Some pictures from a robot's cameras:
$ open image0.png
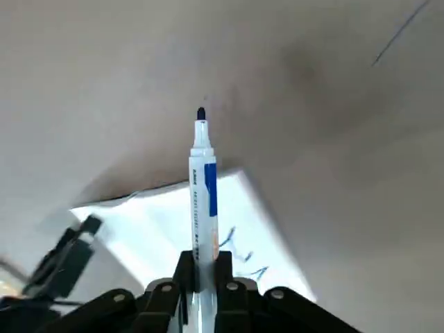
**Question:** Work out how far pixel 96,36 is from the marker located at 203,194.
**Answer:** about 6.6 inches

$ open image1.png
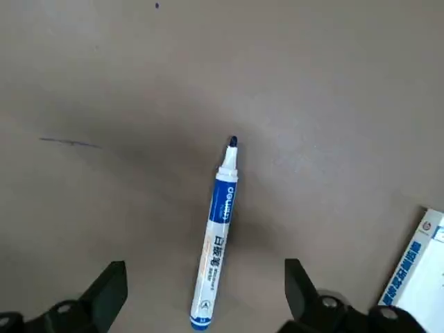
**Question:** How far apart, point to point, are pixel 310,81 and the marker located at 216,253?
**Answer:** about 5.2 inches

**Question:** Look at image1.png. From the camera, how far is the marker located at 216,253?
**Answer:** about 7.2 inches

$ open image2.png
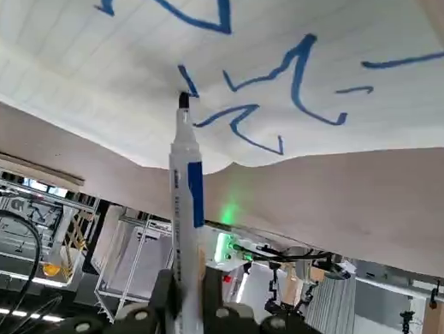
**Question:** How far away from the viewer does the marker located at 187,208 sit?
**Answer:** about 5.1 inches

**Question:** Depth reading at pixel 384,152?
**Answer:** about 6.6 inches

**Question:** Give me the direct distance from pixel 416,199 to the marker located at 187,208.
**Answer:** about 6.8 inches

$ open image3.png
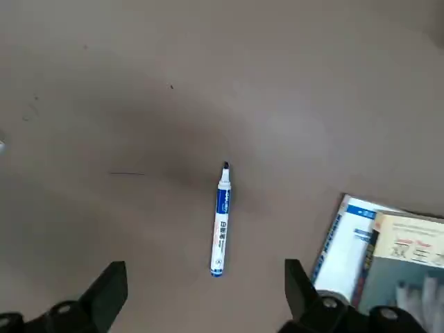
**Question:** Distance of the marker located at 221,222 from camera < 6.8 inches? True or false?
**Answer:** false

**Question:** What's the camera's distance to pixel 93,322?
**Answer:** about 4.1 inches

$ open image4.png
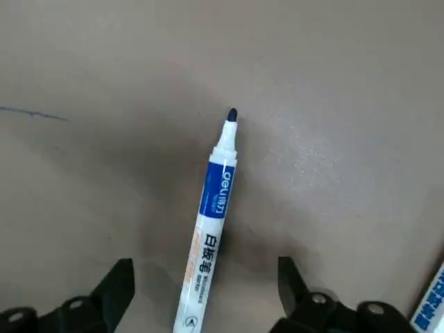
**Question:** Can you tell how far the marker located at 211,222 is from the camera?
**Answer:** about 5.6 inches

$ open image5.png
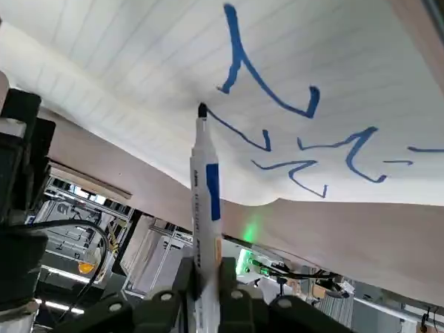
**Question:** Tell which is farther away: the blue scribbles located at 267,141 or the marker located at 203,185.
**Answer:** the blue scribbles

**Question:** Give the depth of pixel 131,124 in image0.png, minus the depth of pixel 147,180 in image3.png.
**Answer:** -2.3 inches

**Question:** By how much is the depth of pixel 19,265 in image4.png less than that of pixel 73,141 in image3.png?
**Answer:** 6.0 inches

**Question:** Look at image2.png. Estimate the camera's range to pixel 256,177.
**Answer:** about 11.6 inches

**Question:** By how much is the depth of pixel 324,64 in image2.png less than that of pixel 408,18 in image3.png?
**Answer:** 7.0 inches

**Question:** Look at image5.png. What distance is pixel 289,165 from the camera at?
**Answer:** about 6.9 inches

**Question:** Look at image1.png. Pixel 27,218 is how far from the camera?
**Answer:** about 7.8 inches

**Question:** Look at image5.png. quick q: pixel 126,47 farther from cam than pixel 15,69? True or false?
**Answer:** false

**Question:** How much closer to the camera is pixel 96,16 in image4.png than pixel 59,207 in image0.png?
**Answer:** 10.5 inches

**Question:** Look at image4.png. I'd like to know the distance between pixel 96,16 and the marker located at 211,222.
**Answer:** about 5.1 inches

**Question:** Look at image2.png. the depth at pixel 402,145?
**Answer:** about 5.4 inches

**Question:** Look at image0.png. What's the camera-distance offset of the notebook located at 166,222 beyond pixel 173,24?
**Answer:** about 5.3 inches

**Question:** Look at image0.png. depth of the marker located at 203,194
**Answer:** about 5.1 inches

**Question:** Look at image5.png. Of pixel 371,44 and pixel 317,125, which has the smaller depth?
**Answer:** pixel 371,44

